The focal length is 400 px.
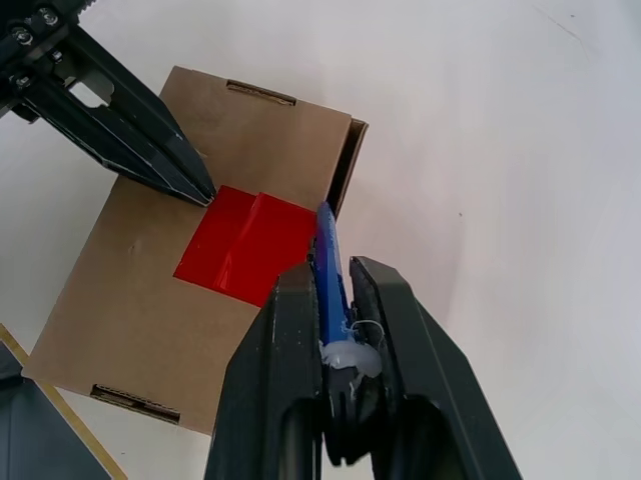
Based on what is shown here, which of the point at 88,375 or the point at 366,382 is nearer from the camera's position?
the point at 366,382

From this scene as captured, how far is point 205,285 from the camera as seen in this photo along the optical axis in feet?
0.481

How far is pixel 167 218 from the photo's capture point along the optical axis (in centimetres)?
15.5

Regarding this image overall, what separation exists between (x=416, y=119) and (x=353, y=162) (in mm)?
99

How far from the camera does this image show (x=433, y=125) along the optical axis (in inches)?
9.85

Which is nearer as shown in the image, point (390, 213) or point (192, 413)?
point (192, 413)

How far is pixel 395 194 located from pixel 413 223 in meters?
0.020

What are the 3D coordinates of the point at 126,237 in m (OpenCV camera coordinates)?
(-0.072, -0.001, 0.151)

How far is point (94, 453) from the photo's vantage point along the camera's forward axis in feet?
0.572

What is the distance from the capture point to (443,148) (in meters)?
0.246

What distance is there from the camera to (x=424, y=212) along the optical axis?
0.765 ft

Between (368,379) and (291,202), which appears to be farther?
(291,202)

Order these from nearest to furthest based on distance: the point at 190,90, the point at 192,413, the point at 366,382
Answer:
1. the point at 366,382
2. the point at 192,413
3. the point at 190,90

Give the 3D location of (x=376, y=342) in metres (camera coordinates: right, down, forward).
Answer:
(0.011, 0.018, 0.068)

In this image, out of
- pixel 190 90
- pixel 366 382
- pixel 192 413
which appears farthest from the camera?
pixel 190 90

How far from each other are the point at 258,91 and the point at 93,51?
0.215 feet

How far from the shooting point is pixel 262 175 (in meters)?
0.165

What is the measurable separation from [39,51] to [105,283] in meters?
0.082

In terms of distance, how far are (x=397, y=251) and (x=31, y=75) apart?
0.598 ft

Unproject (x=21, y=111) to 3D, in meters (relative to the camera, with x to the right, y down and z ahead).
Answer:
(-0.107, -0.046, 0.142)

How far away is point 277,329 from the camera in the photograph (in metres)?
0.067

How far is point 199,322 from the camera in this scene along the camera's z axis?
0.141 metres

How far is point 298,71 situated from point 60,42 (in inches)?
5.77
